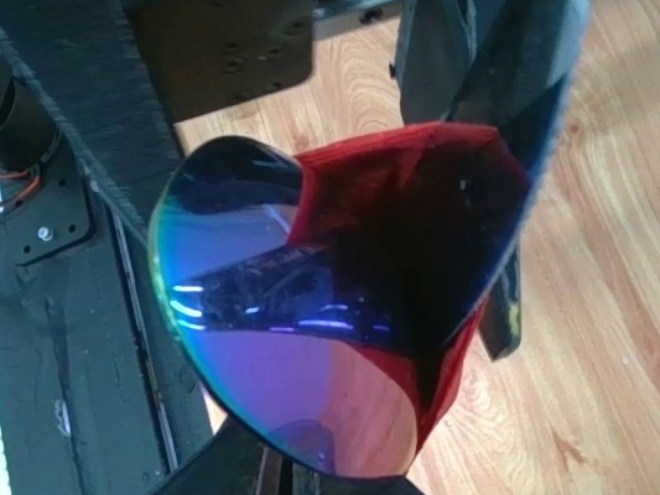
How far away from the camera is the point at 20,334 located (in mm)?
572

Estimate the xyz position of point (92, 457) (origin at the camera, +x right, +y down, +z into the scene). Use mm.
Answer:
(-161, 143, 526)

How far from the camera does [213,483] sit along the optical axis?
90 mm

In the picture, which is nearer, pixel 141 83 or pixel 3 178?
pixel 141 83

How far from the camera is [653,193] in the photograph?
47.8 cm

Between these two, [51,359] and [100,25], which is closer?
[100,25]

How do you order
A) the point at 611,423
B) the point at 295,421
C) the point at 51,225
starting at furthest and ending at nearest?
the point at 51,225
the point at 611,423
the point at 295,421

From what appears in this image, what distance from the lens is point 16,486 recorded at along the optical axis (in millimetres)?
535

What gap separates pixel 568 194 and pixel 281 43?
1.129ft

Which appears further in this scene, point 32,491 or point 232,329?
point 32,491

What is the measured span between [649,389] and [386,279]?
1.287 ft

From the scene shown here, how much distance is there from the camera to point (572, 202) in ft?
1.608

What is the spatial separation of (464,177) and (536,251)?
1.337 ft

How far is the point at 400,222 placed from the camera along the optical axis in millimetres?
99

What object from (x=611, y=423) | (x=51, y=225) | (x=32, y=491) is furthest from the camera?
(x=51, y=225)

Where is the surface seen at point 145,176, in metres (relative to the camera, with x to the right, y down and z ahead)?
(-0.034, -0.013, 0.144)

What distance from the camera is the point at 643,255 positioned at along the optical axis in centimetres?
46.8

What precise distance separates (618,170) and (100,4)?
421mm

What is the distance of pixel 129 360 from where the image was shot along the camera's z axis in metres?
0.542

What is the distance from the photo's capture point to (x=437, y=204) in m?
0.097

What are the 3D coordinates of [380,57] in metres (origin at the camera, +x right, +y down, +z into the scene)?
(0.034, -0.130, 0.562)

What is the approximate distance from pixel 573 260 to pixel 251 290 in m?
0.416

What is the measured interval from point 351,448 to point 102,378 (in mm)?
486
